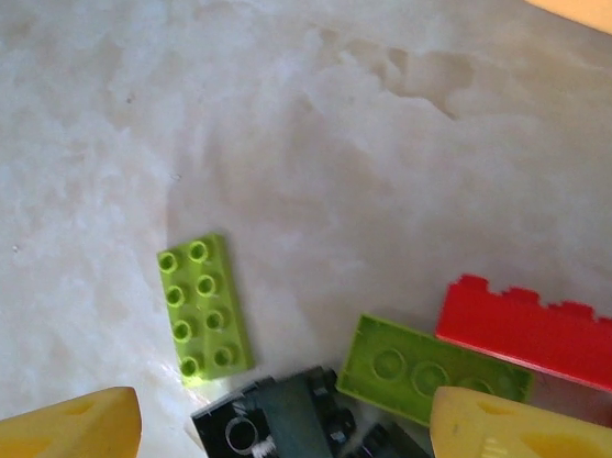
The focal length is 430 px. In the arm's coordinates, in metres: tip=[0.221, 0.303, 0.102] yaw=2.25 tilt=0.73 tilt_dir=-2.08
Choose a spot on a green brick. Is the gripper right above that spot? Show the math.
Green brick: at (209, 332)
Spot straight below the gripper: (349, 378)
Gap right in the image ≈ -0.061 m
Gap up in the image ≈ 0.018 m
Image right, in the arm's axes = (cos(yaw), sin(yaw)) = (cos(2.25), sin(2.25)) = (-0.628, 0.778)
Image up, in the arm's axes = (-sin(yaw), cos(yaw)) = (-0.778, -0.628)
Move = gap right × image right + gap up × image up = -0.061 × (-0.628, 0.778) + 0.018 × (-0.778, -0.628) = (0.024, -0.059) m
Goal = tip + move = (0.221, 0.303) + (0.024, -0.059) = (0.245, 0.244) m
Distance to move = √(0.024² + (-0.059)²) = 0.064 m
Lined up (within 0.02 m)? 0.064 ≥ 0.02, so no
